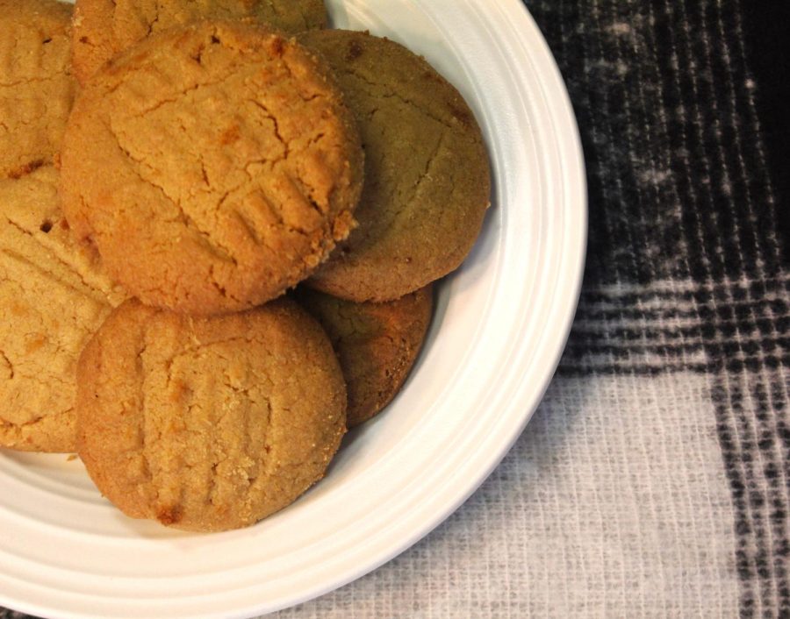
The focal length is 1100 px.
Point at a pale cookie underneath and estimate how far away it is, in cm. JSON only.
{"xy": [404, 169], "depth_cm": 25.7}
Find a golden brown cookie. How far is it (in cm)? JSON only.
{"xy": [211, 167], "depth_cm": 23.5}
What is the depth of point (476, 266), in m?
0.275
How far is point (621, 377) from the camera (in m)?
0.298
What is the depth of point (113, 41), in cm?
26.2
